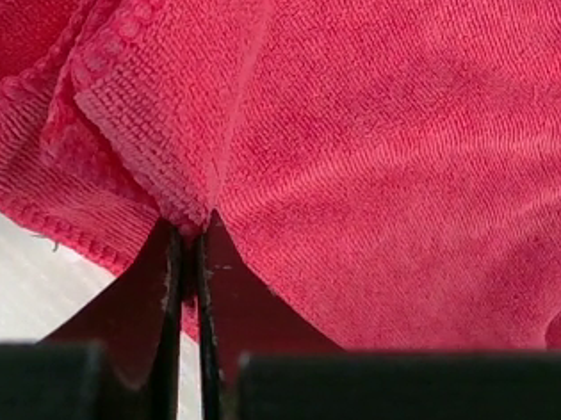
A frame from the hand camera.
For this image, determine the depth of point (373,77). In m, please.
0.176m.
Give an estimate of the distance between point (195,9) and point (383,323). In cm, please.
Best guess: 14.5cm.
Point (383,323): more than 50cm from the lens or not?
nope
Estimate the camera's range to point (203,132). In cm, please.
Depth: 13.8cm.
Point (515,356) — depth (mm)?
It's roughly 34mm from the lens.
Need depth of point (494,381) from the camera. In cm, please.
That's 3.3cm.
